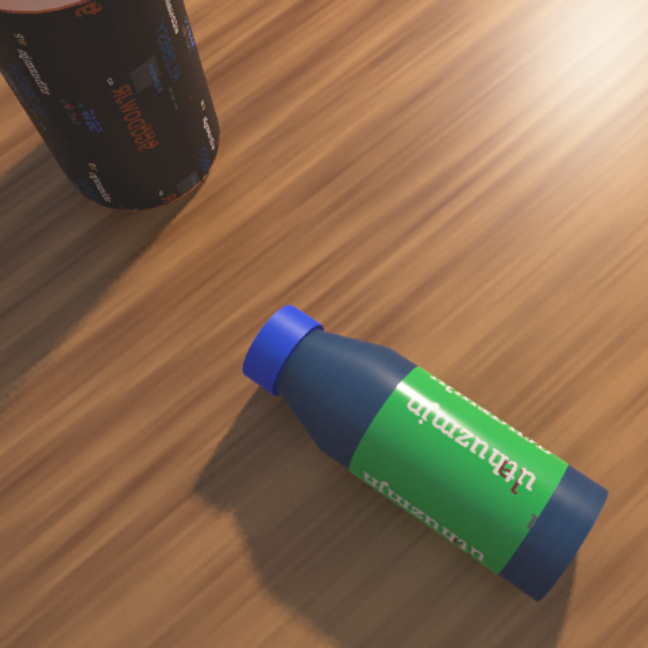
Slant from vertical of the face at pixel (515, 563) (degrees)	33°
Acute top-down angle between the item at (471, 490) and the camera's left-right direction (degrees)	36°
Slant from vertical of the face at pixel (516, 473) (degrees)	78°
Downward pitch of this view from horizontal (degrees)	68°
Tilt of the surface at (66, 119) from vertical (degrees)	0°
